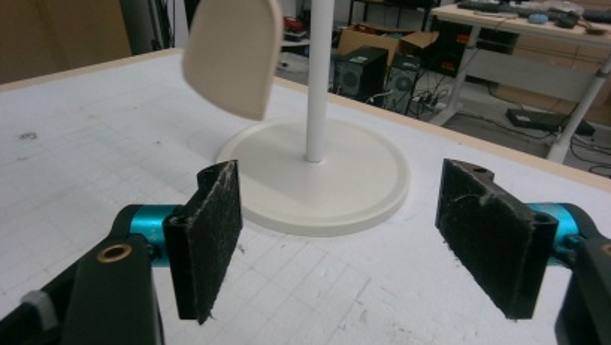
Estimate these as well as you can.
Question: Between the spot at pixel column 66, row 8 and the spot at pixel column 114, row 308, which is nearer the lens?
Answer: The spot at pixel column 114, row 308.

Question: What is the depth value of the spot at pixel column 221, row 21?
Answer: 9.0 inches.

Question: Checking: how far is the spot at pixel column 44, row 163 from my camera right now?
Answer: 13.7 inches.

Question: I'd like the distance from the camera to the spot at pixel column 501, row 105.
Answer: 86.8 inches.

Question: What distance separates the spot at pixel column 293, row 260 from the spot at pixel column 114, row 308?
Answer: 8.4 inches.

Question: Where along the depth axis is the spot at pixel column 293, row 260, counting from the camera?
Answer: 10.1 inches.

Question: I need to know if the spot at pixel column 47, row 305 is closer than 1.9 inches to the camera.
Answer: Nope.

